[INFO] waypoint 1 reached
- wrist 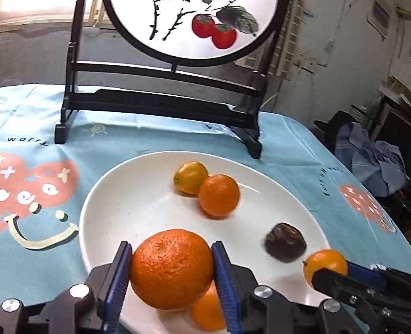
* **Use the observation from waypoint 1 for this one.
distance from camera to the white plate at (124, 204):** 22.7 cm
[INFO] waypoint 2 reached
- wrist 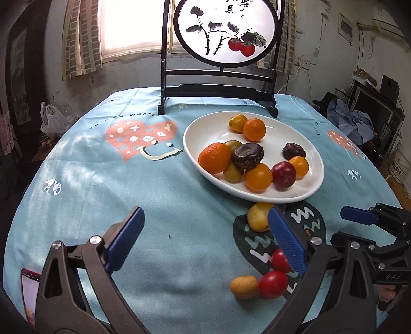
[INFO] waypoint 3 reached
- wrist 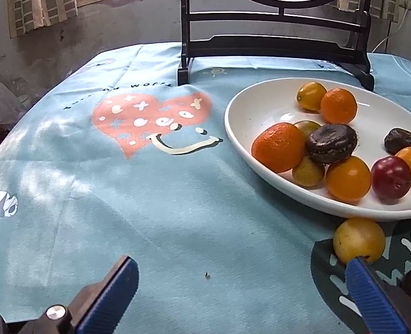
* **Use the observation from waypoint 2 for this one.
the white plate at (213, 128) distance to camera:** 32.0 cm
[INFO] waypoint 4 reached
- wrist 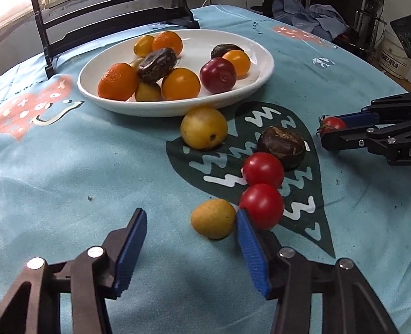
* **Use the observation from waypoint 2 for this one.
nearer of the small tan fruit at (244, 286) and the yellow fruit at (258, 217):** the small tan fruit
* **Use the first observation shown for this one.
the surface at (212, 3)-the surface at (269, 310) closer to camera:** the surface at (269, 310)
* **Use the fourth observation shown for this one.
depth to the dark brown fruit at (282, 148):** 15.5 cm
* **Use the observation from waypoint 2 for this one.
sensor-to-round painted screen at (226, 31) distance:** 32.9 cm
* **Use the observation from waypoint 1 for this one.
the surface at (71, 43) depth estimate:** 28.3 cm
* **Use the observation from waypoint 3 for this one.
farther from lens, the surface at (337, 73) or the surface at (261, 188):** the surface at (337, 73)
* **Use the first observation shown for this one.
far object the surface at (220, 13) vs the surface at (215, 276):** the surface at (220, 13)
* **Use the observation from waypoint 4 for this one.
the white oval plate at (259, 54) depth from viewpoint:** 26.0 cm
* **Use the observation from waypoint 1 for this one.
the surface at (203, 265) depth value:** 10.4 cm
